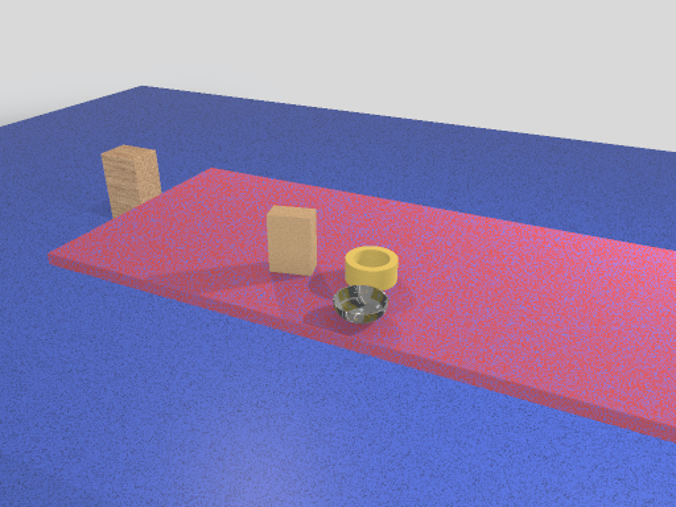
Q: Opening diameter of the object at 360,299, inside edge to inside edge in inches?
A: approximately 3.9 in
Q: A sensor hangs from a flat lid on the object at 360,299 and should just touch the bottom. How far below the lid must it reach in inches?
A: approximately 1.1 in
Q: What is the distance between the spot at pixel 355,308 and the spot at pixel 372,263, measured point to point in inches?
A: approximately 6.6 in
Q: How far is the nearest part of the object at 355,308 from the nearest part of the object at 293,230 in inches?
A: approximately 4.8 in
